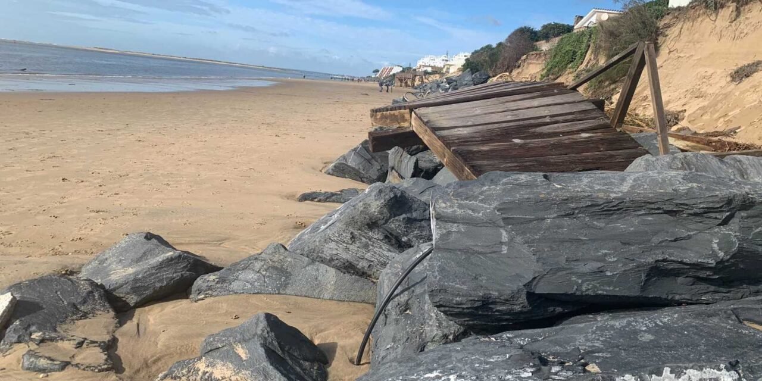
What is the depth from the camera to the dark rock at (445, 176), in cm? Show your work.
Opposite edges: (442, 168), (456, 181)
Real span parallel to the image plane ≈ 23.1 cm
Span in pixels = sqrt((456 - 442)^2 + (181 - 168)^2) = 19 px
Focal length ≈ 530 px
Distance from the camera = focal length * real span / span in pixels = 530 * 23.1 / 19 = 644.4 cm
